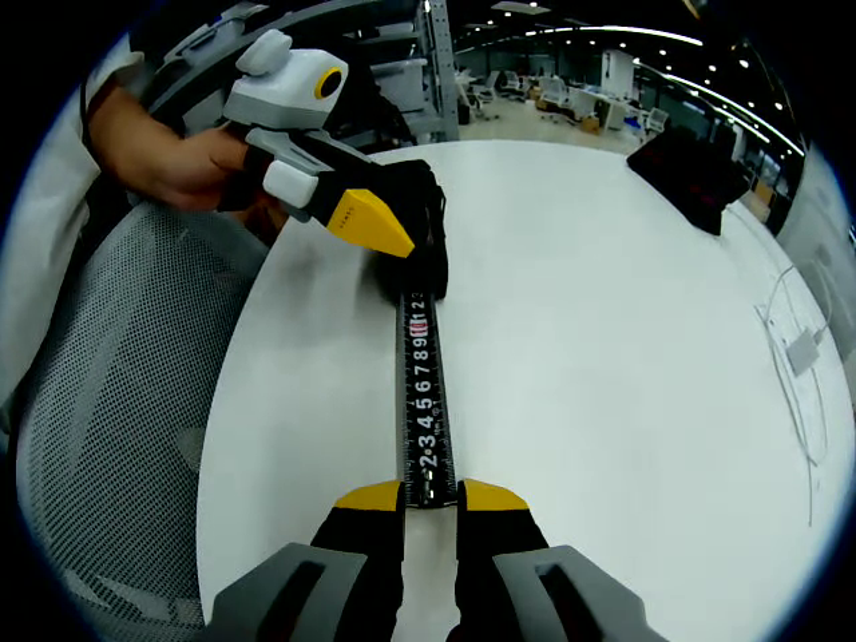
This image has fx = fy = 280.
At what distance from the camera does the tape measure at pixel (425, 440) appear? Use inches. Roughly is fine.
5in.

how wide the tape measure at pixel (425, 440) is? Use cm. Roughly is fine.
2cm.

